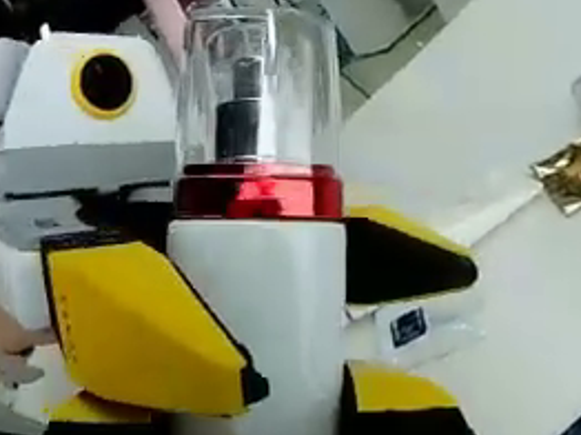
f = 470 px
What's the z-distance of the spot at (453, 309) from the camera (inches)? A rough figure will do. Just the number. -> 10
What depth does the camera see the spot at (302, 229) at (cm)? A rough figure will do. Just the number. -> 9
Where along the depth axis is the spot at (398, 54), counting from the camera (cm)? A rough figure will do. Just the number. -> 321
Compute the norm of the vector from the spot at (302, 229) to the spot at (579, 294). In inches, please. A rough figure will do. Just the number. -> 8
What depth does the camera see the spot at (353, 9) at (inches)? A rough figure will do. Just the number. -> 129
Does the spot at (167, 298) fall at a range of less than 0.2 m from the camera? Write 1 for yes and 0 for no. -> 1
